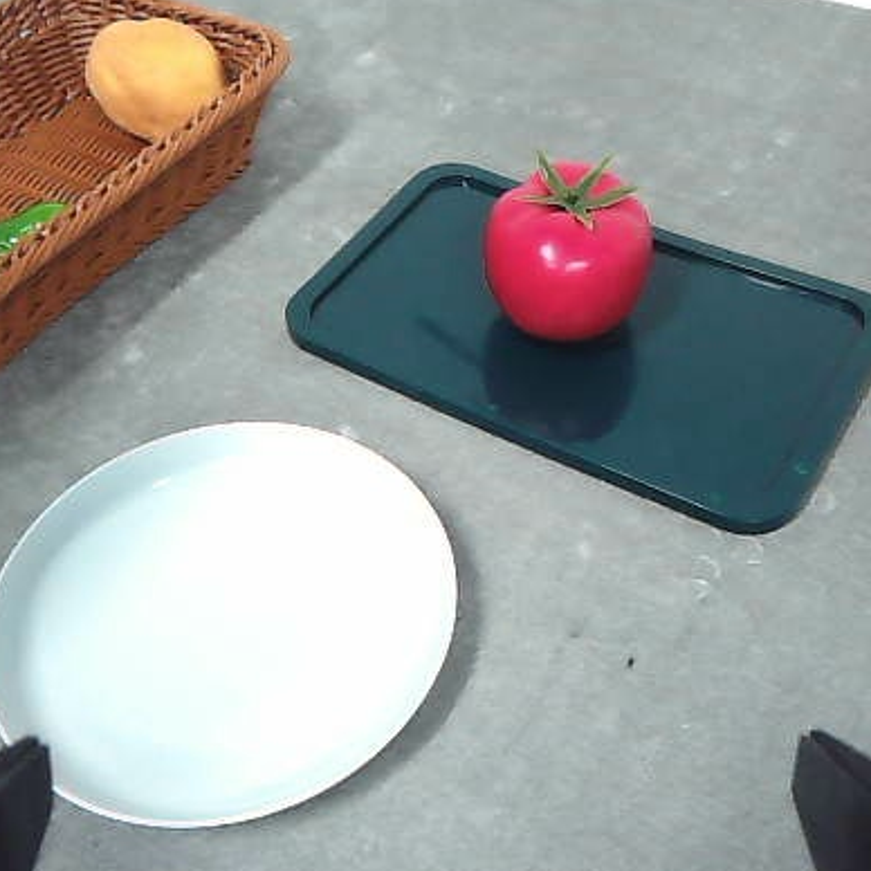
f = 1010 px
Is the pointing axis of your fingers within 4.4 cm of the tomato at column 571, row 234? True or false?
false
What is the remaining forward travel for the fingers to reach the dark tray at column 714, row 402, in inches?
13.8
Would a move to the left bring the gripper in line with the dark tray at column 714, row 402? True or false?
false
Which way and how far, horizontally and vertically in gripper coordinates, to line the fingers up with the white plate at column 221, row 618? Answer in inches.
left 3.2, down 4.4
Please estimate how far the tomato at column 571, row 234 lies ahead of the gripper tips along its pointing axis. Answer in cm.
35.5
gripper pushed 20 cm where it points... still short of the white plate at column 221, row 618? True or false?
true
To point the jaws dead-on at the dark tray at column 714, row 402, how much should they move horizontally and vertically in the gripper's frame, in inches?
right 5.3, down 1.7
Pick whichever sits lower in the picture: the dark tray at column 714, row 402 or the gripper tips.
the gripper tips
